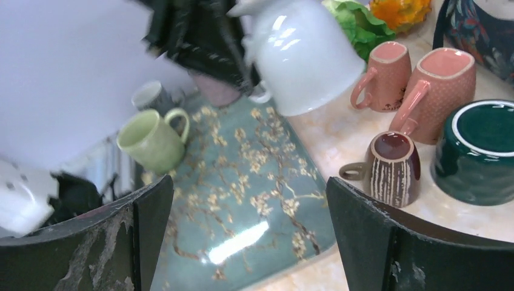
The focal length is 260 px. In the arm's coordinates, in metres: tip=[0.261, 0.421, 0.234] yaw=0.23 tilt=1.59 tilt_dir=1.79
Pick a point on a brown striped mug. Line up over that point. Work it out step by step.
Brown striped mug: pixel (394, 160)
Spot straight below the gripper: (309, 281)
Gap right in the image: about 0.112 m
Gap up in the image: about 0.081 m
Image right, in the arm's axes = (cos(yaw), sin(yaw)) = (cos(0.23), sin(0.23)) = (0.974, 0.228)
Image up, in the arm's axes = (-sin(yaw), cos(yaw)) = (-0.228, 0.974)
Move = gap right * image right + gap up * image up = 0.112 * (0.974, 0.228) + 0.081 * (-0.228, 0.974) = (0.091, 0.104) m
Goal = tip + move = (0.261, 0.421) + (0.091, 0.104) = (0.352, 0.525) m
Distance to move = sqrt(0.091^2 + 0.104^2) = 0.138 m
Lined up already (within 0.02 m)? 0.138 >= 0.02, so no
